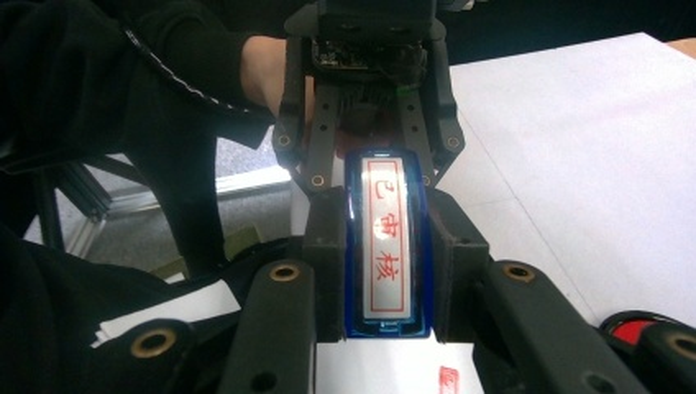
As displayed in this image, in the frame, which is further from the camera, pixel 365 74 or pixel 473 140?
pixel 473 140

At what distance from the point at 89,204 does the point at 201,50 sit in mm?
1350

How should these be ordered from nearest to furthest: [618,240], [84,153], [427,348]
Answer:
[427,348]
[618,240]
[84,153]

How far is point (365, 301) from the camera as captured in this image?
3.20 inches

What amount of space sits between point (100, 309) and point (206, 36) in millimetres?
218

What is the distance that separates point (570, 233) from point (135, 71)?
372 millimetres

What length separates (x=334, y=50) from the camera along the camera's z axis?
150mm

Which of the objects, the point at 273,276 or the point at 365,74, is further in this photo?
the point at 365,74

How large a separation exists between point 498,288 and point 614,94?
0.448m

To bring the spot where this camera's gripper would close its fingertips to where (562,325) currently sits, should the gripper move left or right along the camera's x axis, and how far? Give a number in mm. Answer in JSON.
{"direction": "right", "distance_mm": 25}

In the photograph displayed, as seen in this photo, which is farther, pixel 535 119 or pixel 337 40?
pixel 535 119

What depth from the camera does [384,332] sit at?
0.081 metres

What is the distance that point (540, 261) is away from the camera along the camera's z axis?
0.871 feet

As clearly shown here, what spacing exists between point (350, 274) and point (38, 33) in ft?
1.030

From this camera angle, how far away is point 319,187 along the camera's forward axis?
137mm

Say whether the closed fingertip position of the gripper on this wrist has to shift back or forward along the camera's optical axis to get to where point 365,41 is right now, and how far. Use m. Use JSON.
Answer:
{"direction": "forward", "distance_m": 0.032}

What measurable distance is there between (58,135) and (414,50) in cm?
31.0

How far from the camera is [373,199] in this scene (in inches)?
3.48

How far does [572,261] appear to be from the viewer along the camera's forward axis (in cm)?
26.3

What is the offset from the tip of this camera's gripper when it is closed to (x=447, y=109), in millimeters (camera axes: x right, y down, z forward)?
(34, -44, 39)

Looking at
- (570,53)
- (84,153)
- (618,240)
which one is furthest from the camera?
(570,53)

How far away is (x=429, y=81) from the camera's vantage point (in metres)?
0.158

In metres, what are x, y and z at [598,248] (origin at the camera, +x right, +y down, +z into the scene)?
(0.190, 0.040, 0.267)

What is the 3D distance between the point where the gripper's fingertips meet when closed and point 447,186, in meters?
0.234

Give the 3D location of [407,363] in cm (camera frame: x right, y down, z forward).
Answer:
(3.9, 10.7, 22.6)

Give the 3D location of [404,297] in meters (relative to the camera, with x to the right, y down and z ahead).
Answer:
(0.013, 0.023, 0.081)

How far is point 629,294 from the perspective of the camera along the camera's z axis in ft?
0.790
